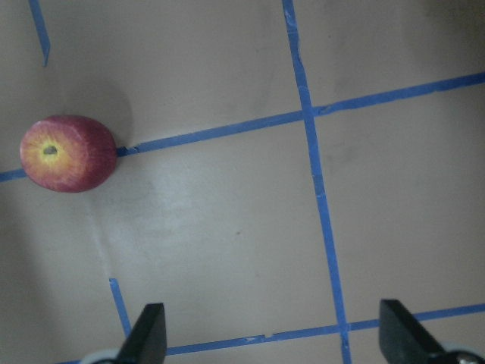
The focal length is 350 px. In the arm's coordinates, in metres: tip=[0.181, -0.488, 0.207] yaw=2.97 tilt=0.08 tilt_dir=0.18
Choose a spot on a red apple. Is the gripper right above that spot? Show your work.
Red apple: pixel (68, 151)
Going straight down, the gripper lands at: (270, 208)
Offset right in the picture ≈ -0.177 m
Offset up in the picture ≈ 0.067 m
Picture right, in the arm's axes = (cos(yaw), sin(yaw)) = (cos(2.97), sin(2.97)) = (-0.985, 0.171)
Picture up, in the arm's axes = (-sin(yaw), cos(yaw)) = (-0.171, -0.985)
Move = offset right × picture right + offset up × picture up = -0.177 × (-0.985, 0.171) + 0.067 × (-0.171, -0.985) = (0.163, -0.096) m
Target = tip + move = (0.181, -0.488) + (0.163, -0.096) = (0.344, -0.584) m
Length of the move = √(0.163² + (-0.096)²) = 0.189 m
Lined up (within 0.02 m)? 0.189 ≥ 0.02, so no
